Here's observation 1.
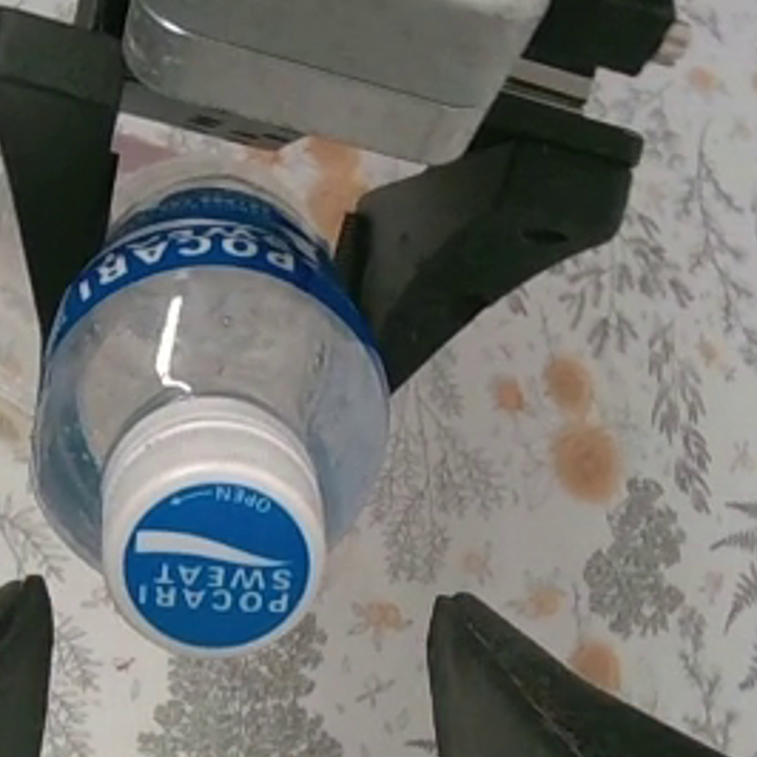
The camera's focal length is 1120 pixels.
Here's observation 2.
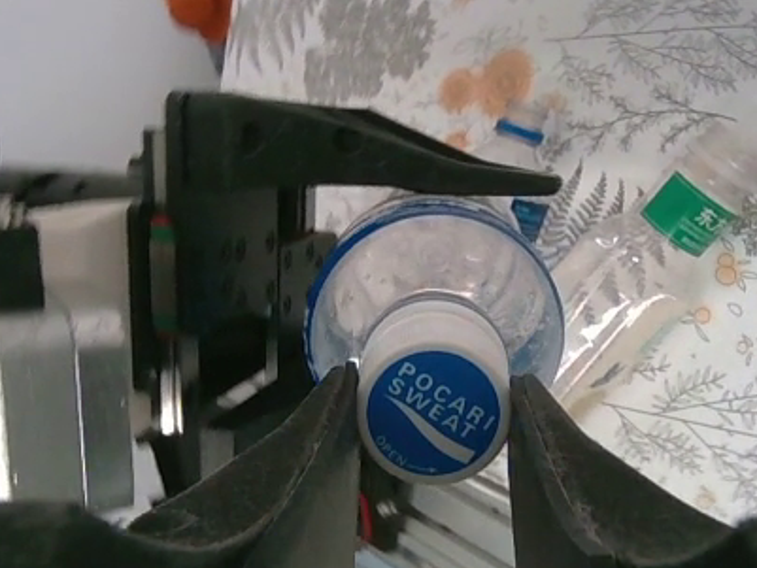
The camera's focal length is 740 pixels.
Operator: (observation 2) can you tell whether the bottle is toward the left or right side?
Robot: right
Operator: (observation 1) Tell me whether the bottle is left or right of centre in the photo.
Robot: left
